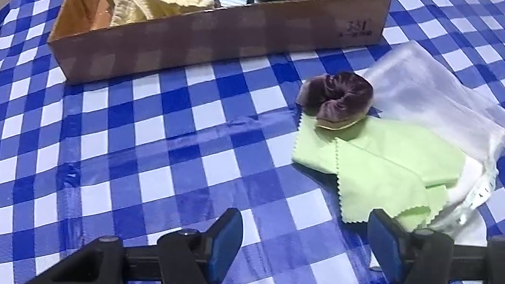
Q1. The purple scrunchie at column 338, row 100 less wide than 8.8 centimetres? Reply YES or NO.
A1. YES

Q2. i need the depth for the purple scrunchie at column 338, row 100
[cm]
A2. around 29.0 centimetres

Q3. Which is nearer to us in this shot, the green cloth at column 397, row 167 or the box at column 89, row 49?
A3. the green cloth

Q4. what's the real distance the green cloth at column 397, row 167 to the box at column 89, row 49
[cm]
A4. around 29.2 centimetres

